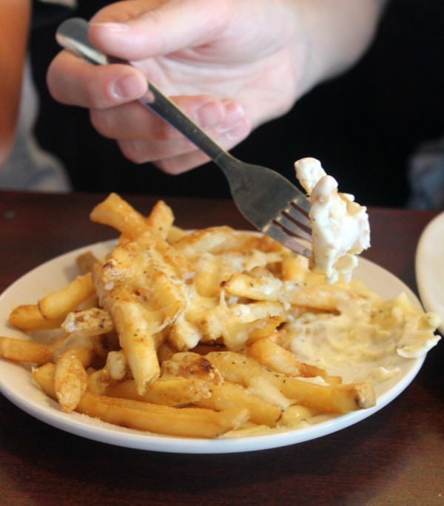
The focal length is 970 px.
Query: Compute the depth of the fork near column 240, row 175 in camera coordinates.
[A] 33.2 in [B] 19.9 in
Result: [B]
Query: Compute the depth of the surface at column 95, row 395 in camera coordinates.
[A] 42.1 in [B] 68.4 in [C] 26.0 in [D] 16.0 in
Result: [D]
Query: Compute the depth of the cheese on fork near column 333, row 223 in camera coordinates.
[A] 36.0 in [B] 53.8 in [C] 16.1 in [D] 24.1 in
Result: [C]
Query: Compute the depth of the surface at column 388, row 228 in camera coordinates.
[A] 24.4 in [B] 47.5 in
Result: [A]
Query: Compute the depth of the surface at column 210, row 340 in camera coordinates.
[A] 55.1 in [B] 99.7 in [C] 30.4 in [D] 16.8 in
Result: [D]
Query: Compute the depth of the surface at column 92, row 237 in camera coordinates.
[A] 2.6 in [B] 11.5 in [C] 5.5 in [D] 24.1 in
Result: [D]
